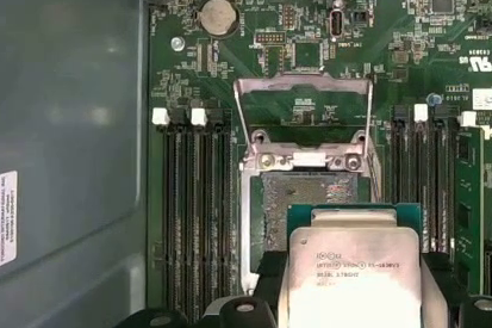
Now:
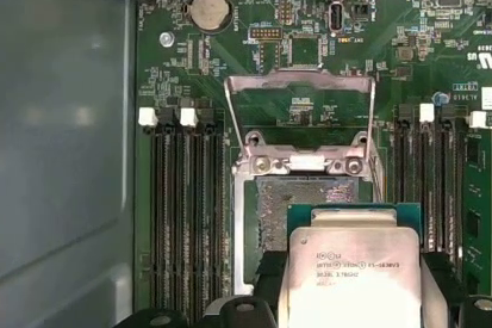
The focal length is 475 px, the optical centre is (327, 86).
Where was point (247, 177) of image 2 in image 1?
[253, 172]
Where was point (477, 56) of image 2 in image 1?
[468, 60]
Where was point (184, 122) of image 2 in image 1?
[194, 121]
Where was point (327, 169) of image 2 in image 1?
[327, 166]
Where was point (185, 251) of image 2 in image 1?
[195, 242]
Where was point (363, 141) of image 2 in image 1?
[362, 139]
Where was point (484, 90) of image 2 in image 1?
[474, 91]
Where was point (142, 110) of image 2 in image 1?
[155, 110]
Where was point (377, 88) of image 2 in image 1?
[374, 90]
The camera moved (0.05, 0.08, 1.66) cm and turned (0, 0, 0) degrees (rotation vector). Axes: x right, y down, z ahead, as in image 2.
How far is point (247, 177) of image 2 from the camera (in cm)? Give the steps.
In image 1: (253, 172)
Lens distortion: small
Without the rotation = (253, 172) rotated by (0, 0, 0) degrees = (253, 172)
Parallax in x = 253 - 247 = 6 px, too small to triangulate
Depth by eye: about 23.9 cm
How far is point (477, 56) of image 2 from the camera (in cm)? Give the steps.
In image 1: (468, 60)
Lens distortion: small
Without the rotation = (468, 60) rotated by (0, 0, 0) degrees = (468, 60)
Parallax in x = 468 - 477 = -9 px, too small to triangulate
Depth by eye: about 24.0 cm
